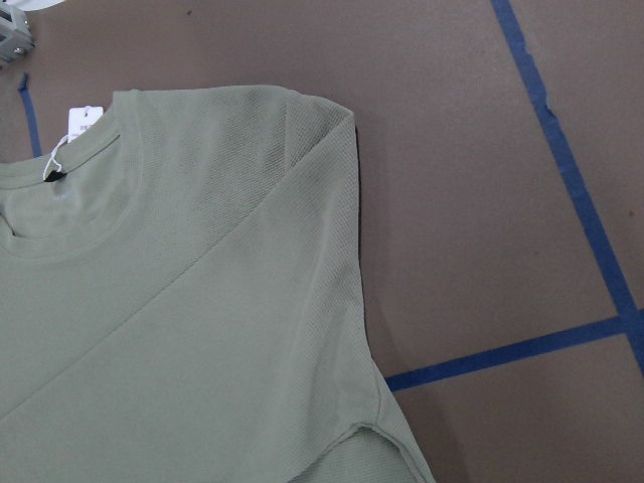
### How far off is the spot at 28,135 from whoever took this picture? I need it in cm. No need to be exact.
43

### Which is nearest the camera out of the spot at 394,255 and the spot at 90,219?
spot at 394,255

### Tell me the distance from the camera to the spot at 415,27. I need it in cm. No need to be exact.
32

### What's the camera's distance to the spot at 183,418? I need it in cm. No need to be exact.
35

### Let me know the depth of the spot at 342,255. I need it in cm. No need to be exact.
31

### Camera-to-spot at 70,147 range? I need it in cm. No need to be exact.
41

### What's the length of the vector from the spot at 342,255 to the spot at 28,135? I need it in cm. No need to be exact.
33

